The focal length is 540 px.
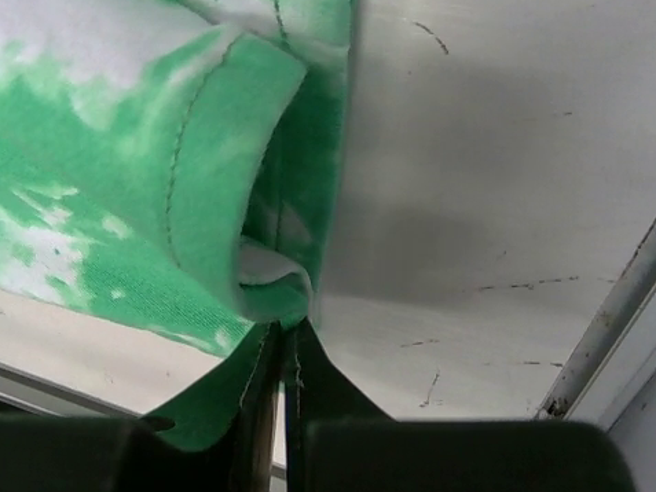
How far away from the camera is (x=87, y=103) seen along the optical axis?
95 mm

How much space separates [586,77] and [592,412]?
0.128 metres

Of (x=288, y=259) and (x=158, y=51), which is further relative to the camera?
(x=288, y=259)

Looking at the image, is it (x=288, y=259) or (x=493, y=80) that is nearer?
(x=493, y=80)

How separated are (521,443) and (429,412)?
15.4cm

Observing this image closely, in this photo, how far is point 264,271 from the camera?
0.123 metres

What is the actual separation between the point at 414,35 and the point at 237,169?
43 mm

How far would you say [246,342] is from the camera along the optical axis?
0.118 m

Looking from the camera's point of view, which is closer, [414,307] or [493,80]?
[493,80]

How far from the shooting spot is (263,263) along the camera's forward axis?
0.408ft

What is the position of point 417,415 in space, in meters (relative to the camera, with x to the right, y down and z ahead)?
(0.031, 0.058, 0.183)

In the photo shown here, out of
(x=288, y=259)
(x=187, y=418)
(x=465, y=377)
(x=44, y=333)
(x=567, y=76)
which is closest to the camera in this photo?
(x=187, y=418)

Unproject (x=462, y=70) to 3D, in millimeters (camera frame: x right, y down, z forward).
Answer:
(26, -33, 105)

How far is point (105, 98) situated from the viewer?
94 mm

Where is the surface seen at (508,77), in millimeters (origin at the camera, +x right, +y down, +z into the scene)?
(34, -31, 103)

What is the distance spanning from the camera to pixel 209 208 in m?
0.096

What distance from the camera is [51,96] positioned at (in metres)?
0.096

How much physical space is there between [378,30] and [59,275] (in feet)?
0.404

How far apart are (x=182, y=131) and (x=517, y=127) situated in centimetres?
6.5

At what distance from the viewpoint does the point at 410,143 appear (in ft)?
0.387

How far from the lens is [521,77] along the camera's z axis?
102 mm

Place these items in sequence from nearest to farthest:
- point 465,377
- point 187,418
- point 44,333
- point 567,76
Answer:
point 187,418 → point 567,76 → point 465,377 → point 44,333
